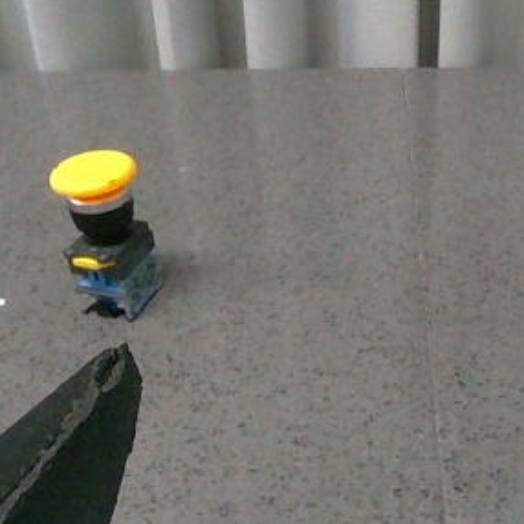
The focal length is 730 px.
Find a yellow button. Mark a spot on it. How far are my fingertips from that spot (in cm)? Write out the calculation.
Where the fingertips would meet: pixel (409, 365), depth ≈ 10.0 cm
Yellow button: pixel (92, 174), depth ≈ 32.8 cm
Ahead = object depth - fingertip depth = 32.8 - 10.0 = 22.8 cm
Right of the fingertips ≈ -12.5 cm
Down from the fingertips ≈ -3.4 cm
Distance = √(ahead² + right² + down²) = √(22.8² + (-12.5)² + (-3.4)²) = 26.2 cm
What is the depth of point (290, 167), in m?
0.495
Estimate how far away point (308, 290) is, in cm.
37.7
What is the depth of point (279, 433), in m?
0.296
